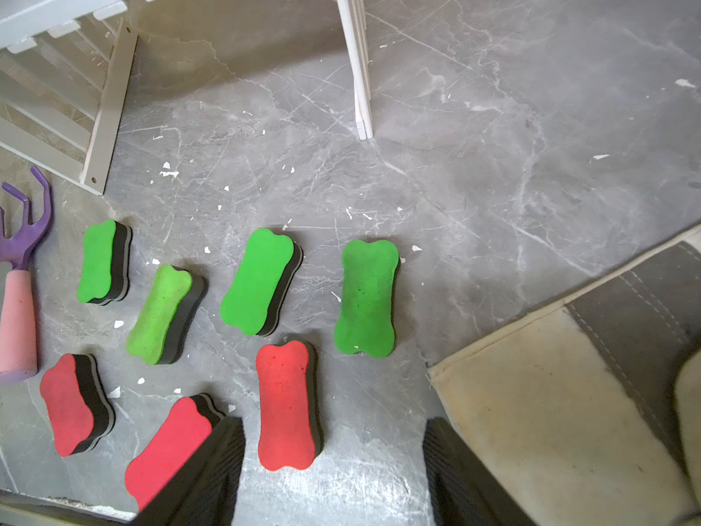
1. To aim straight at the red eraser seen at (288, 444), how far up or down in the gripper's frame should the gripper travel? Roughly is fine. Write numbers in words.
nine centimetres down
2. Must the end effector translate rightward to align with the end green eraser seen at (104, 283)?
no
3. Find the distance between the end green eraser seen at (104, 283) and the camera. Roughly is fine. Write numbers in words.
twenty-six centimetres
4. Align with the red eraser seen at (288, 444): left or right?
left
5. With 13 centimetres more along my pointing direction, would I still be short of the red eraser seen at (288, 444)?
no
